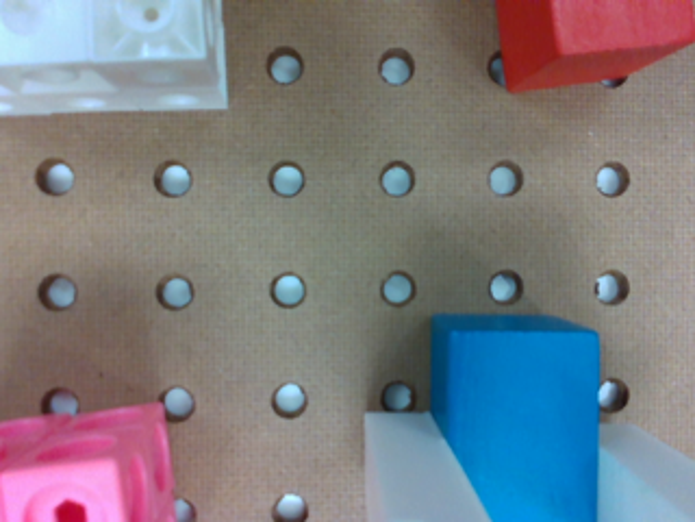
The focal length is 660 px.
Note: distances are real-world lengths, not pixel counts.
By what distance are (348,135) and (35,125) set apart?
67mm

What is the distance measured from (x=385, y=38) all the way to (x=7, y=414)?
0.116m

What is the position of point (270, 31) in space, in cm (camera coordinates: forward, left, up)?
(14.7, 1.7, 5.0)

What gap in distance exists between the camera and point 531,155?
152 millimetres

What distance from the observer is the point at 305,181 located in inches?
5.85

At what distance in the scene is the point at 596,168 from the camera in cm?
15.3

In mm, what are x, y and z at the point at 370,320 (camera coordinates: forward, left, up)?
(150, -5, -14)

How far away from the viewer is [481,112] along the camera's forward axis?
15.1cm

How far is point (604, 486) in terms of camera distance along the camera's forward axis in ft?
0.408

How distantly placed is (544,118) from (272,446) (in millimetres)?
96

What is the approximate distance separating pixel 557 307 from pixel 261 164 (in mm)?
74

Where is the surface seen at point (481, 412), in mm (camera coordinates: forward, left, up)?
(124, -25, -28)

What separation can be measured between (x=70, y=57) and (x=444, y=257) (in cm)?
8.5

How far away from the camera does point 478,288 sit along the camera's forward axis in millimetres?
152

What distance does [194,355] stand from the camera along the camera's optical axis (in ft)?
0.484

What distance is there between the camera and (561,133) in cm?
15.2

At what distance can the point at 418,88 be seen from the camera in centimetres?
15.0

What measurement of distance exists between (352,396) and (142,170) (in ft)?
0.224
